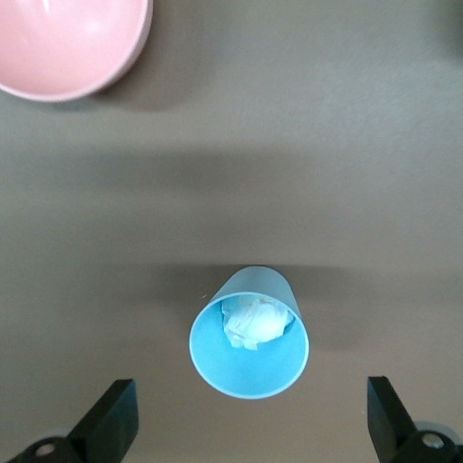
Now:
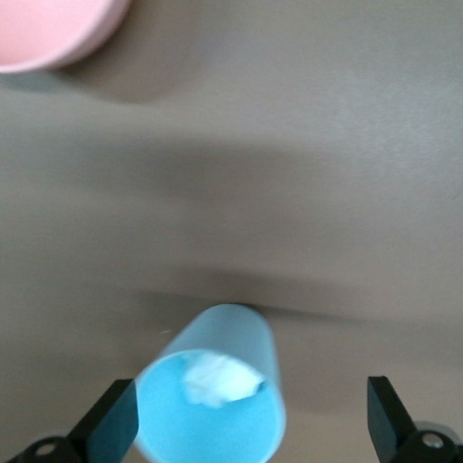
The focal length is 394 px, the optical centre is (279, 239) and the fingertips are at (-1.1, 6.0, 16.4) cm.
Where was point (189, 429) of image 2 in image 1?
[234, 365]
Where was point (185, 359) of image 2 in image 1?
[224, 313]
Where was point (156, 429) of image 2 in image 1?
[208, 367]
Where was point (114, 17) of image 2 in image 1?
[140, 47]
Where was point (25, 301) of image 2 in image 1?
[79, 287]
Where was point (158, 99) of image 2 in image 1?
[176, 106]
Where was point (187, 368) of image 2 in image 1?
[227, 319]
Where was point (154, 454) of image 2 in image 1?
[210, 383]
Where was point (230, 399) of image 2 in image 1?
[263, 341]
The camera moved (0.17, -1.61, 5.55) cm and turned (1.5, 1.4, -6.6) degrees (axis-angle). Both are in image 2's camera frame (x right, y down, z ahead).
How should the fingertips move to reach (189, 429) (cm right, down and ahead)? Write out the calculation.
In image 1: (234, 365)
Lens distortion: small
Corrected for the turn = (234, 365) rotated by (-1.5, -1.4, 6.6) degrees = (209, 370)
Disparity in y = 370 - 429 = -59 px
Pixels from centre = 370 - 239 = 131 px
Depth = (focal length * move down - pixels from centre * move ahead) / disparity = (394 * (-1.61) - 131 * 5.55) / (-59) = (-634.34 - 727.05) / (-59) = -1361.39 / (-59) = 23.1 cm
Right of the camera = (x - centre x) * depth / focal length = (189 - 279) * 23.1 / 394 = -5.3 cm
Down from the camera = (y - centre y) * depth / focal length = (429 - 239) * 23.1 / 394 = 11.1 cm
From the fingertips = (right, down, depth) - fingertips = (-5.3, 11.1, 23.1) - (-1.1, 6.0, 16.4) = (-4.2, 5.1, 6.7) cm
Between the fingers? no
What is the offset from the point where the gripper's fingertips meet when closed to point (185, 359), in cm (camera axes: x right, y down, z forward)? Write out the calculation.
In image 1: (224, 313)
Lens distortion: small
Corrected for the turn = (224, 313) rotated by (-1.5, -1.4, 6.6) degrees = (205, 317)
Disparity in y = 317 - 359 = -42 px
Pixels from centre = 317 - 239 = 78 px
Depth = (focal length * move down - pixels from centre * move ahead) / disparity = (394 * (-1.61) - 78 * 5.55) / (-42) = (-634.34 - 432.9) / (-42) = -1067.24 / (-42) = 25.4 cm
Right of the camera = (x - centre x) * depth / focal length = (185 - 279) * 25.4 / 394 = -6.1 cm
Down from the camera = (y - centre y) * depth / focal length = (359 - 239) * 25.4 / 394 = 7.7 cm
From the fingertips = (right, down, depth) - fingertips = (-6.1, 7.7, 25.4) - (-1.1, 6.0, 16.4) = (-5.0, 1.7, 9.0) cm
Between the fingers? no
